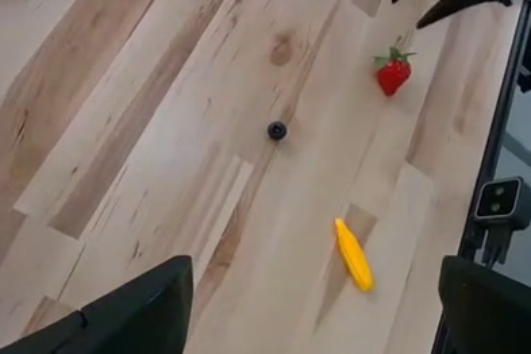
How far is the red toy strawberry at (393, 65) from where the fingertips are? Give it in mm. Roughly 364mm.
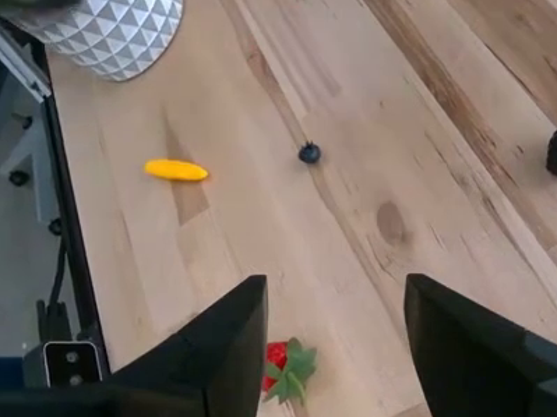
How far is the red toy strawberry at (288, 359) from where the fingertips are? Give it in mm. Roughly 173mm.
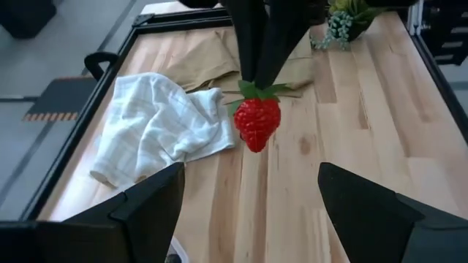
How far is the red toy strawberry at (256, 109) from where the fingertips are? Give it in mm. Roughly 63mm.
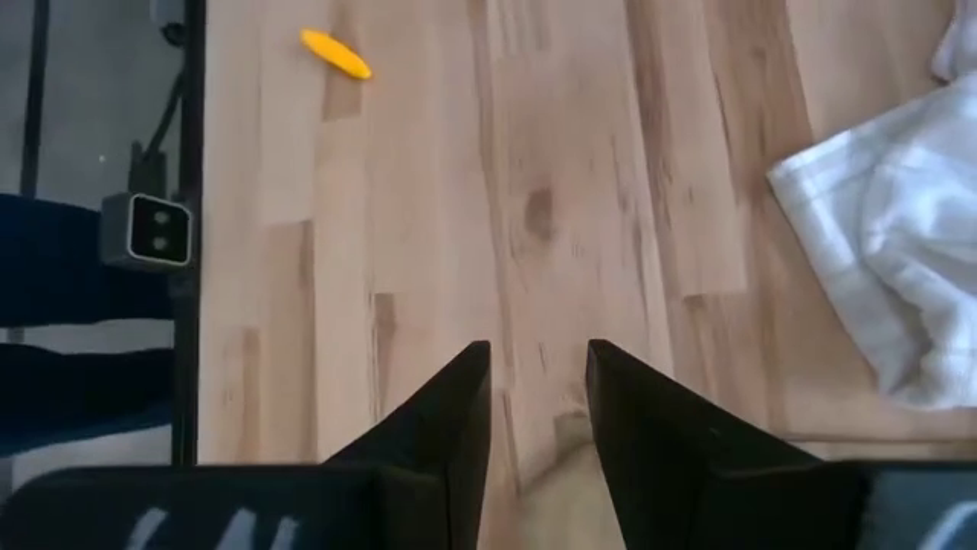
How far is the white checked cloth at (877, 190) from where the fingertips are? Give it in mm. Roughly 228mm.
